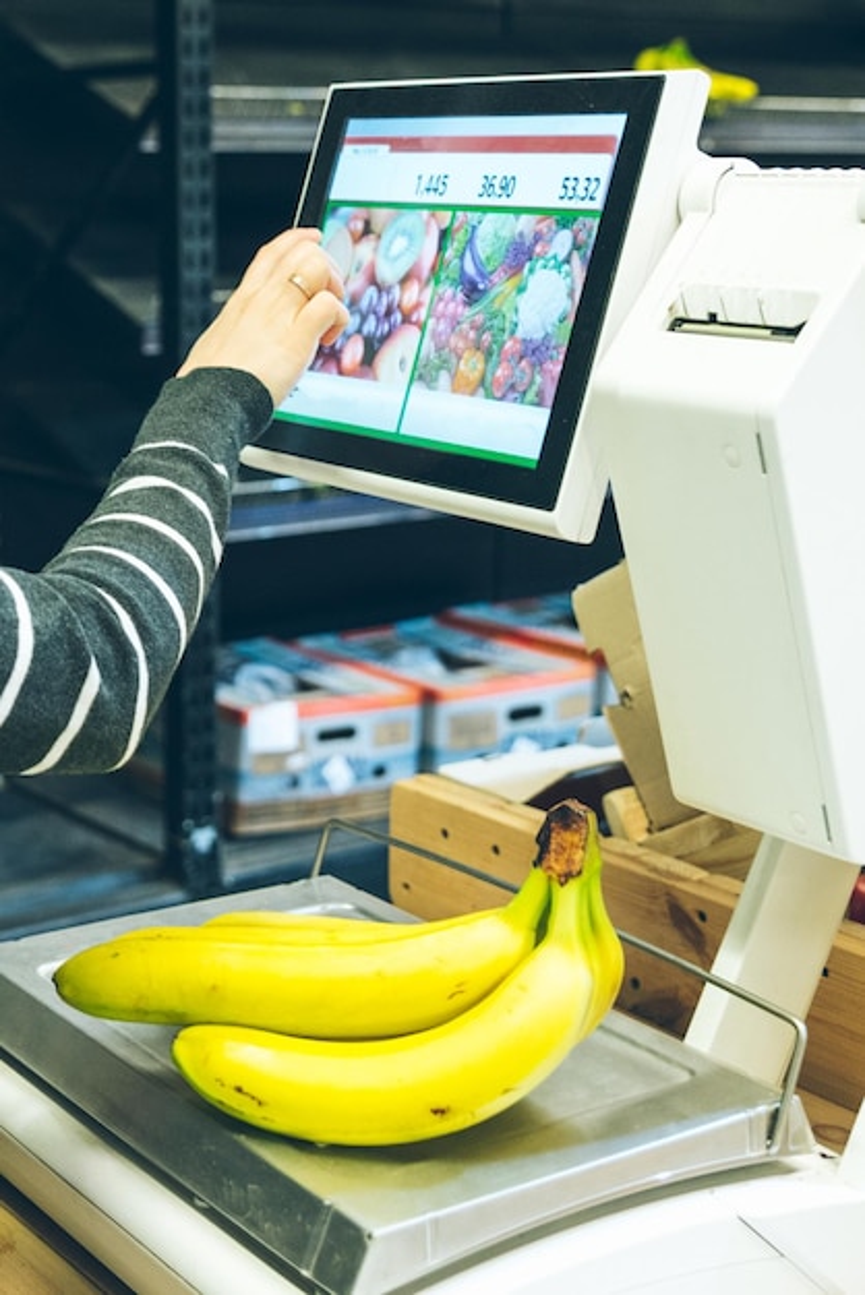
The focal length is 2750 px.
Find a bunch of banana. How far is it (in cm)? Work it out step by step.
Position in the image: (383, 996)
Edges: (69, 1000), (619, 971)
Size in pixels = √((619 - 69)² + (1000 - 971)²) = 551 px
Physical size ≈ 22.3 cm
Distance = focal length · physical size / size in pixels = 2750 · 22.3 / 551 = 111.3 cm
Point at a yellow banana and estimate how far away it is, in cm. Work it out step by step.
Position in the image: (307, 975)
Edges: (58, 991), (530, 950)
Size in pixels = √((530 - 58)² + (991 - 950)²) = 474 px
Physical size ≈ 19.4 cm
Distance = focal length · physical size / size in pixels = 2750 · 19.4 / 474 = 112.6 cm
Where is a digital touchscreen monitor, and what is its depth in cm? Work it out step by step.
Position in the image: (481, 284)
Edges: (398, 499), (563, 77)
Size in pixels = √((563 - 398)² + (499 - 77)²) = 453 px
Physical size ≈ 20.4 cm
Distance = focal length · physical size / size in pixels = 2750 · 20.4 / 453 = 123.8 cm
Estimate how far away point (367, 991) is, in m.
1.118
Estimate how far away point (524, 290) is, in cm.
121.4
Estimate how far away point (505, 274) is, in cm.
122.7
